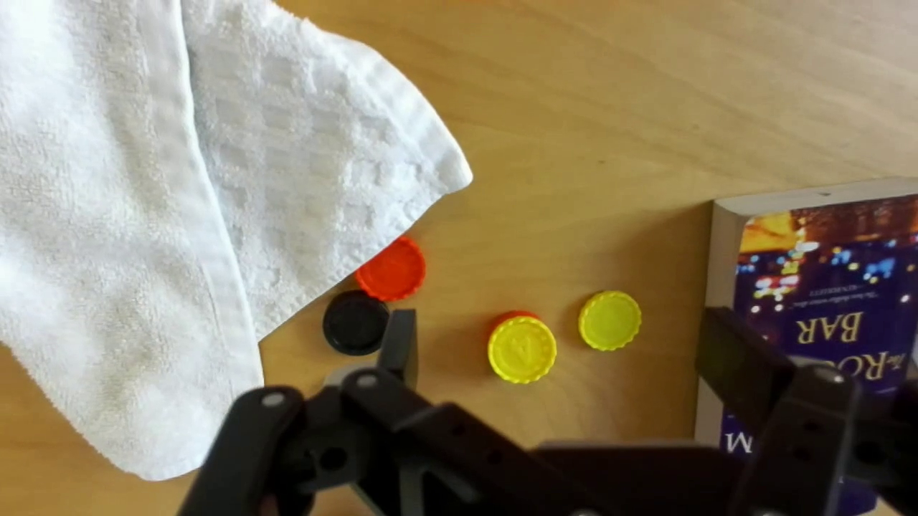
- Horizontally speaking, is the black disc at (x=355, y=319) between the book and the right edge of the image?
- No
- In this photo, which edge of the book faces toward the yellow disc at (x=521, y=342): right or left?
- Left
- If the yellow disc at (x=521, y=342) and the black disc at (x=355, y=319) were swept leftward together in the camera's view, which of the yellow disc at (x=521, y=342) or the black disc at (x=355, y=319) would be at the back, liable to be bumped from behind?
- The yellow disc
